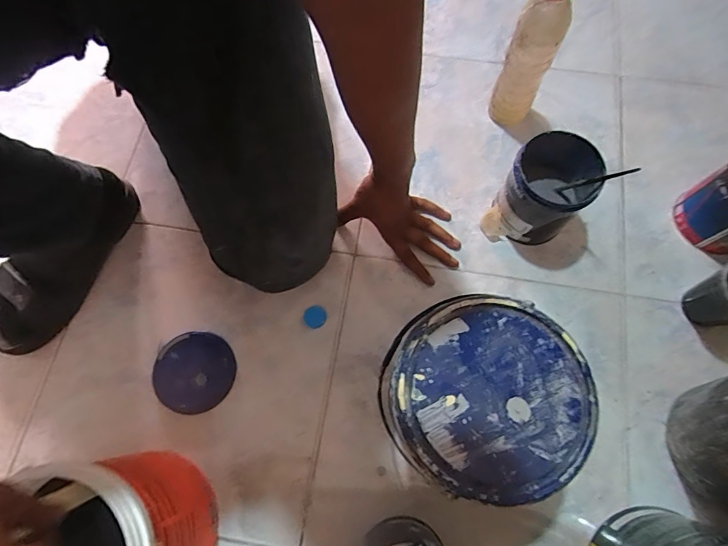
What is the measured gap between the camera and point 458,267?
2.000ft

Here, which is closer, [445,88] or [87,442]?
[87,442]

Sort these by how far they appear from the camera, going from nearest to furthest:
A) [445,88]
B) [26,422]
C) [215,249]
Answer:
[215,249], [26,422], [445,88]

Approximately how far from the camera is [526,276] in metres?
0.60

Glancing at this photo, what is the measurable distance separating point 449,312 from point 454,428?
0.336 feet

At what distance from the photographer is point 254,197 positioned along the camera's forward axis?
1.513 ft

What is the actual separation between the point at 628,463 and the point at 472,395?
0.31 metres

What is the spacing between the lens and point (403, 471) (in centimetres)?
52.7

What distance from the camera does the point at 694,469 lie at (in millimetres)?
467

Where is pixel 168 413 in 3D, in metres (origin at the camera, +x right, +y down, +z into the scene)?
(-0.261, 0.189, 0.556)

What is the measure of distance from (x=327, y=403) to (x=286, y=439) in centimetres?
6.8

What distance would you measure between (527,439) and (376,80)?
36.2cm

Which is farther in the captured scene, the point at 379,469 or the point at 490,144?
the point at 490,144

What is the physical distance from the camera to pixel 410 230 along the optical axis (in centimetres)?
60.1

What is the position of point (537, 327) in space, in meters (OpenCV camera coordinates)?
(0.161, 0.050, 0.385)

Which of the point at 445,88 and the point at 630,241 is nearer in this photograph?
the point at 630,241

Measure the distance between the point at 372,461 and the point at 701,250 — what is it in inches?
21.01

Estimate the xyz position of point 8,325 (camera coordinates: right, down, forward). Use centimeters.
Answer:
(-49.2, 7.3, 57.5)

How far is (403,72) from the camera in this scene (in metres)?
0.40

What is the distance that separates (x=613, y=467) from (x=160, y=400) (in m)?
0.59

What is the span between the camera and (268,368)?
0.58 meters

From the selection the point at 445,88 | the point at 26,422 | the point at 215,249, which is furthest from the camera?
the point at 445,88

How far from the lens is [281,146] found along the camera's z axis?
46.5 centimetres
